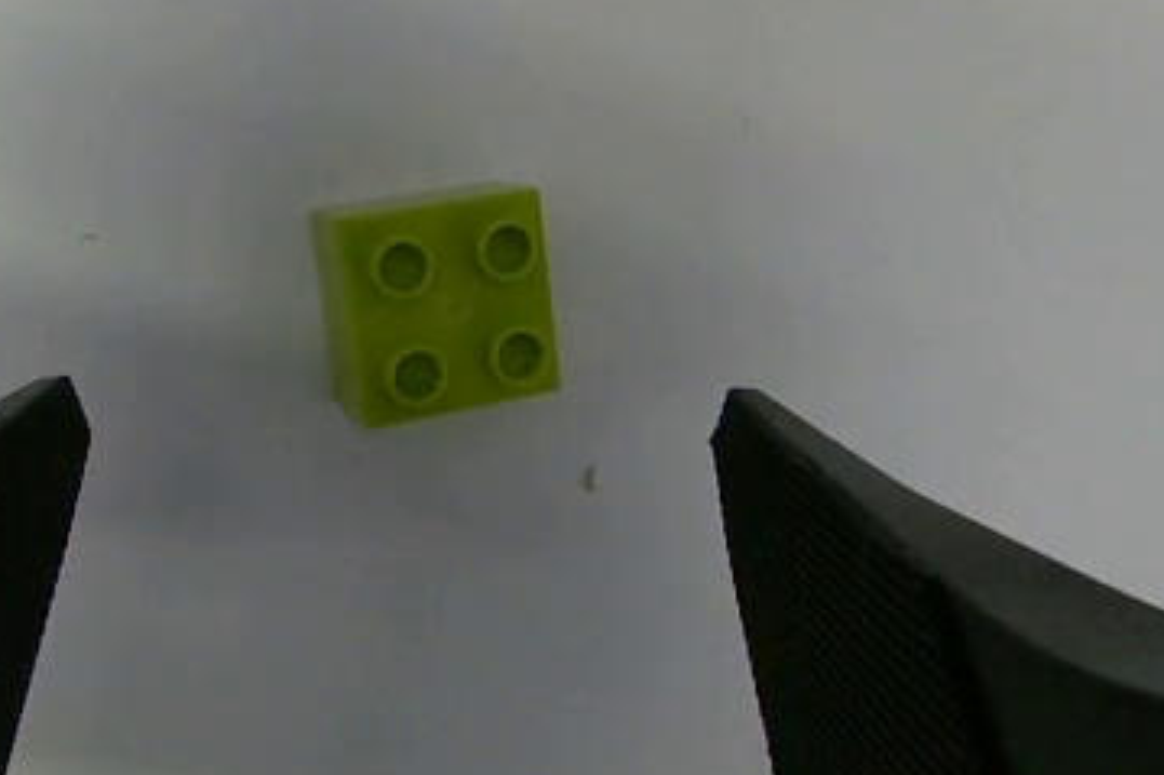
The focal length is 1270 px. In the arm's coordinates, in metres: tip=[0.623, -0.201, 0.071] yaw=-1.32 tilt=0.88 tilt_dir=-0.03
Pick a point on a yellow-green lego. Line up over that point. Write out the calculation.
Yellow-green lego: pixel (429, 277)
Where the gripper would land: (301, 350)
Gap right in the image ~ 0.015 m
Gap up in the image ~ 0.013 m
Image right, in the arm's axes = (cos(yaw), sin(yaw)) = (cos(-1.32), sin(-1.32)) = (0.248, -0.969)
Image up, in the arm's axes = (-sin(yaw), cos(yaw)) = (0.969, 0.248)
Move = gap right * image right + gap up * image up = 0.015 * (0.248, -0.969) + 0.013 * (0.969, 0.248) = (0.016, -0.011) m
Goal = tip + move = (0.623, -0.201) + (0.016, -0.011) = (0.639, -0.212) m
Distance to move = sqrt(0.016**2 + (-0.011)**2) = 0.019 m
Lined up to begin with (within 0.02 m)? 0.019 < 0.02, so yes
